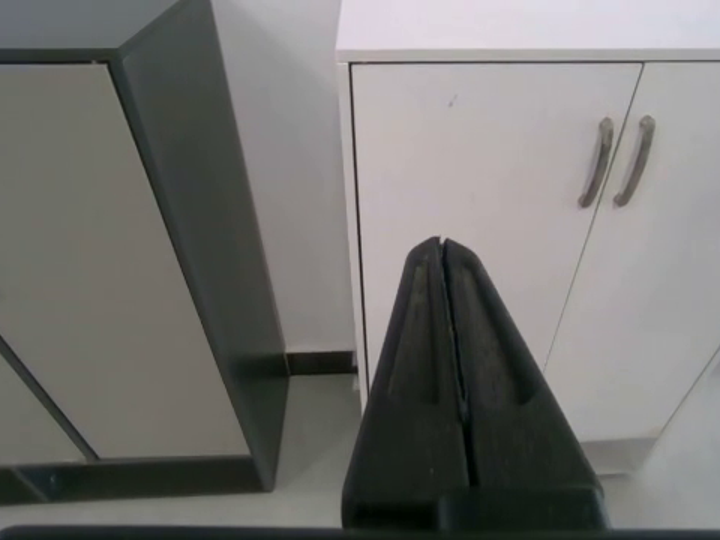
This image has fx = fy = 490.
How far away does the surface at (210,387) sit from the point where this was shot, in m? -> 0.668
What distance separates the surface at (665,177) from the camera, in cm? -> 45.4
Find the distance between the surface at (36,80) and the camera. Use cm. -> 40.8
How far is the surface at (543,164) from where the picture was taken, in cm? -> 44.5
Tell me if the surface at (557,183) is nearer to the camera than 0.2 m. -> No.
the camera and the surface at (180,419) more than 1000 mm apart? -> No.
